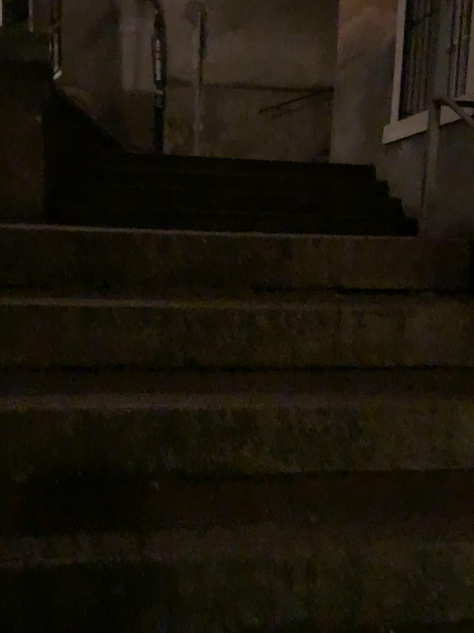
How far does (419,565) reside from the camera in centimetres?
116

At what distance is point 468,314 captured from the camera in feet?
5.95

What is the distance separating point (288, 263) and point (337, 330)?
15.2 inches

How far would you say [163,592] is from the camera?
1081 mm

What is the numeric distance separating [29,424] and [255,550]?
0.53 metres

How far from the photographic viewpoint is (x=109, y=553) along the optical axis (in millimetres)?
1073

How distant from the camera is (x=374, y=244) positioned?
83.6 inches

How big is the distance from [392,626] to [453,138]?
3.70 meters

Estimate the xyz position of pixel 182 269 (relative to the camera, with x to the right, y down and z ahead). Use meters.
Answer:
(-0.16, -0.14, 1.94)

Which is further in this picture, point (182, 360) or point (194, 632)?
point (182, 360)

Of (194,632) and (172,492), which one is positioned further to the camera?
(172,492)

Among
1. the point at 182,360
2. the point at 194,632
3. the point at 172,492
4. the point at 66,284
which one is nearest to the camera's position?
the point at 194,632

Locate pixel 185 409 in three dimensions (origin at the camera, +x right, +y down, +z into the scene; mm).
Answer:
(-111, 199, 1377)

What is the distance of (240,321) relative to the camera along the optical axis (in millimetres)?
1678

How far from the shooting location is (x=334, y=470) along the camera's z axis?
1.43 m

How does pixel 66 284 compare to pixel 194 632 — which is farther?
pixel 66 284

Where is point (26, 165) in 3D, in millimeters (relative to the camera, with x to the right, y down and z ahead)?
(-1051, -752, 3254)

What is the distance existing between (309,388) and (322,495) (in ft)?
0.96

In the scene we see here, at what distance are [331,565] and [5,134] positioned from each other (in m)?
2.76

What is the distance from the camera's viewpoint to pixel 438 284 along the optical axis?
2.06m

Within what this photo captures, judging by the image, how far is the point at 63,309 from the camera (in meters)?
1.59

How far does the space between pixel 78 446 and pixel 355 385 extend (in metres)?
0.68

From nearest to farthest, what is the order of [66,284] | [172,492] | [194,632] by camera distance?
[194,632] < [172,492] < [66,284]
